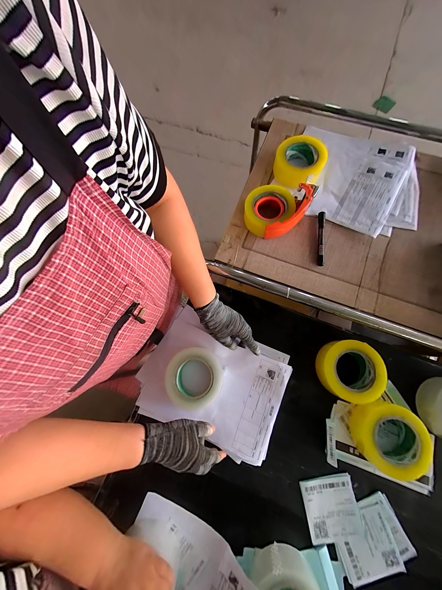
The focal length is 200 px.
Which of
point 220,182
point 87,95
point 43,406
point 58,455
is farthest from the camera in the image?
point 220,182

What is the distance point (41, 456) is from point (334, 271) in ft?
1.981

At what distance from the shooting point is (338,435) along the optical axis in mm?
426

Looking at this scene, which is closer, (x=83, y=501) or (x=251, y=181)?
(x=83, y=501)

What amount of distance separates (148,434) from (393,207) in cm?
71.0

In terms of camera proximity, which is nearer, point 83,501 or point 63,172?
point 63,172

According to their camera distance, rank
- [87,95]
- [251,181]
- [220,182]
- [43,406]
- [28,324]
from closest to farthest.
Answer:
[87,95]
[28,324]
[43,406]
[251,181]
[220,182]

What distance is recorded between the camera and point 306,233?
50.1 centimetres

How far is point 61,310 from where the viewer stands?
19.2 centimetres

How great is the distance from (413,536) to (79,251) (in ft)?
2.391

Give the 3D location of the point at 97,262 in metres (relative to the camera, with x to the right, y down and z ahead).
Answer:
(-0.126, -0.033, 0.205)

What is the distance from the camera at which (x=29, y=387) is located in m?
0.187

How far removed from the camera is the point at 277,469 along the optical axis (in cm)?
41.0

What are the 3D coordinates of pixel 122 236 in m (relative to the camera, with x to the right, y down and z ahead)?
(-0.109, -0.064, 0.221)

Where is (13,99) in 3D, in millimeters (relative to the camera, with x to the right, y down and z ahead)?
(-135, -127, 130)

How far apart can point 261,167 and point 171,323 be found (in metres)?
0.488

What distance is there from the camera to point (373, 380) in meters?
0.411

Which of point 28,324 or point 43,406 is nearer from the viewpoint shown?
point 28,324

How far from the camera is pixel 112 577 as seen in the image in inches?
12.23

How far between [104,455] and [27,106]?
39.2 cm

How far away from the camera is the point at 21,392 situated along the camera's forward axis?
0.183 metres

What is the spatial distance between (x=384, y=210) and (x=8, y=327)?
2.293 feet

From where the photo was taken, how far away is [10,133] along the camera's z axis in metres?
0.133
